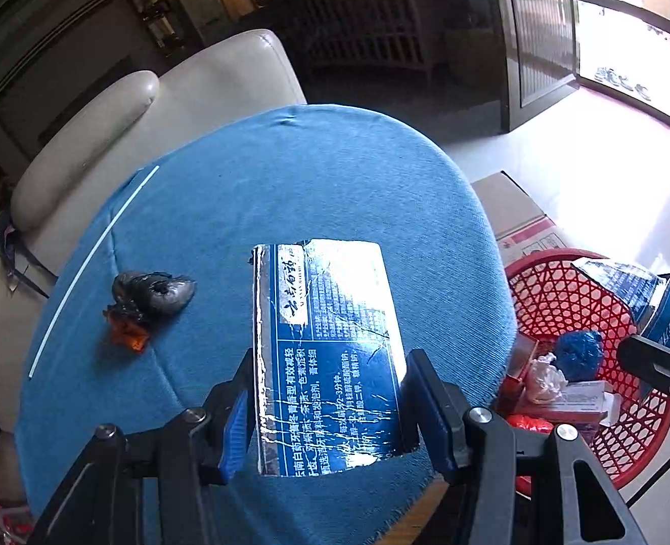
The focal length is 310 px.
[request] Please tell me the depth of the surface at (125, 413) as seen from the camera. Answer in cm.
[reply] 25.0 cm
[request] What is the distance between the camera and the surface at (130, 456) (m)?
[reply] 0.059 m
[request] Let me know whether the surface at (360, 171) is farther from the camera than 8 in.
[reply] yes
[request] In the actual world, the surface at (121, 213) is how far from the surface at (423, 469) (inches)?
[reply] 27.6 in
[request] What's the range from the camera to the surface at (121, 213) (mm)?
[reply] 555 mm
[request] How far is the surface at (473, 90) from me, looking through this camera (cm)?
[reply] 151.2 cm
